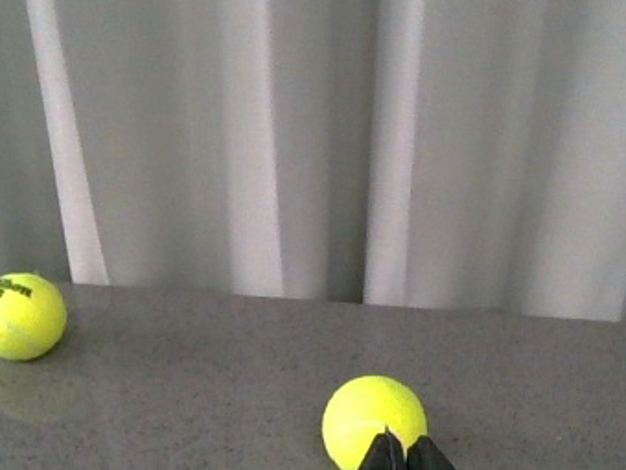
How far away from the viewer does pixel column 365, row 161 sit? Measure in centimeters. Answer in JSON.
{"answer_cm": 64.3}
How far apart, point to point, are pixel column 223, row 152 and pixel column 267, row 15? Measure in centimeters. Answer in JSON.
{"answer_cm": 13.1}
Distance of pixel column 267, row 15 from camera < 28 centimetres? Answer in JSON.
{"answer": false}
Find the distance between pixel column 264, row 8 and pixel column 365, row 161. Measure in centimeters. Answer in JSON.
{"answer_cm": 16.1}
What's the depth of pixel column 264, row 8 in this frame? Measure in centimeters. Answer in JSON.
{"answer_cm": 54.6}
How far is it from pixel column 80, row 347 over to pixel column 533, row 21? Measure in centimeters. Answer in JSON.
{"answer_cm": 44.2}
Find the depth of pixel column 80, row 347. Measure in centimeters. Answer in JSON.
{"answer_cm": 60.0}
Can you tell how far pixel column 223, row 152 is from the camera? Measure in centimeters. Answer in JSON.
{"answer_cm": 63.4}
